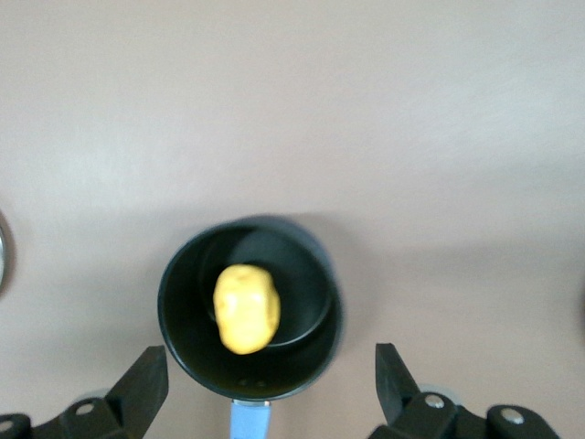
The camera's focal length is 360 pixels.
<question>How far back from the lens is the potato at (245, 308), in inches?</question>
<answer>13.4 inches</answer>
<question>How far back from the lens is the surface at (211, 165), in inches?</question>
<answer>15.4 inches</answer>
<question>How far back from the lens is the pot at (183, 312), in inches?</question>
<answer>14.1 inches</answer>
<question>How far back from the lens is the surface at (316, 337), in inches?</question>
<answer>15.7 inches</answer>
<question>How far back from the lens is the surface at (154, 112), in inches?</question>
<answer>15.4 inches</answer>
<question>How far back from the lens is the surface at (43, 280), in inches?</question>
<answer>17.0 inches</answer>
